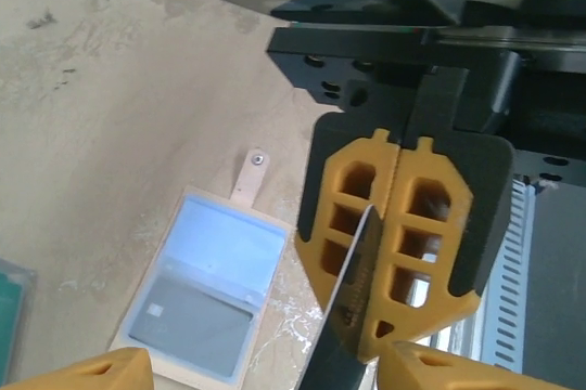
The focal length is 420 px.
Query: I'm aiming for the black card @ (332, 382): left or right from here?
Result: right
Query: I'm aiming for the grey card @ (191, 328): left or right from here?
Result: left
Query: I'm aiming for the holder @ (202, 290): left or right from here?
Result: left
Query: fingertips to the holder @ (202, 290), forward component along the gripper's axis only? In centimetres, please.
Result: 21.5 cm
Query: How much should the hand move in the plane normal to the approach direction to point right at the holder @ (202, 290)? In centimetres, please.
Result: left 4.8 cm; down 14.5 cm
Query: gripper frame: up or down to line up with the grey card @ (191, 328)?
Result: down
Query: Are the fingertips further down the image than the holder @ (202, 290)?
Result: yes
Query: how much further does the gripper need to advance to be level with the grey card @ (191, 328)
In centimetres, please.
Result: 19.1 cm
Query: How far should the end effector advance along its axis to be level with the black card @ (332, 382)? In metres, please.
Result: 0.008 m
